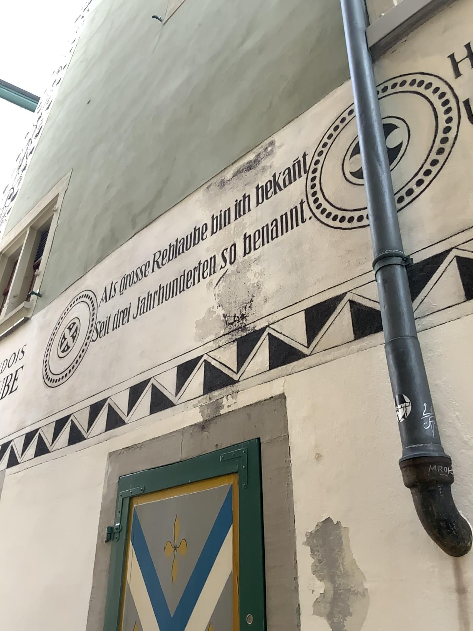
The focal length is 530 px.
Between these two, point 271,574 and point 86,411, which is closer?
point 271,574

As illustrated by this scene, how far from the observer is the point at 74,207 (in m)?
4.99

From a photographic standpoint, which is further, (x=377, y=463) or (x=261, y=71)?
(x=261, y=71)

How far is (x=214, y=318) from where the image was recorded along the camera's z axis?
8.29 feet

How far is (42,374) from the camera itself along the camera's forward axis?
3.79 m

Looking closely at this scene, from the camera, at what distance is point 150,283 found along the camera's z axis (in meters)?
3.10

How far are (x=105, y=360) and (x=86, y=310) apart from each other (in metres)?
0.60

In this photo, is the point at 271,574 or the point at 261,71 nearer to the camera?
the point at 271,574

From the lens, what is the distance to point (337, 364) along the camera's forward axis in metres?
1.89

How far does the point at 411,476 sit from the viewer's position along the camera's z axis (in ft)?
4.57

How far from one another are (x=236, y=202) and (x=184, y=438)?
1233 millimetres

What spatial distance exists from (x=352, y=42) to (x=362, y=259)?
105 cm

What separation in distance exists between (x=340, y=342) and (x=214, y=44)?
295 cm

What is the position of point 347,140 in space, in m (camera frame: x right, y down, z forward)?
(0.49, -0.74, 2.31)

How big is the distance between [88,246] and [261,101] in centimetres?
186

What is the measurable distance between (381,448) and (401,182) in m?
0.98

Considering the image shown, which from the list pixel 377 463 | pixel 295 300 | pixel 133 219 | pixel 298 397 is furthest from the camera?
pixel 133 219

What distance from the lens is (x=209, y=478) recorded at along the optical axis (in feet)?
7.07

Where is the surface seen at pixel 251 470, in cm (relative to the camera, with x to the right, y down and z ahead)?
(6, 62, 201)

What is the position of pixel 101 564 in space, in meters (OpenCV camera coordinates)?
(-0.63, 1.20, 2.46)

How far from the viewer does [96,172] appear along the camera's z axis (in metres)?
4.92

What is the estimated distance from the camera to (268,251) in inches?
95.4

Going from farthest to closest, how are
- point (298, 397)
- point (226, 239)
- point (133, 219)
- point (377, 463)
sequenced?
point (133, 219) → point (226, 239) → point (298, 397) → point (377, 463)
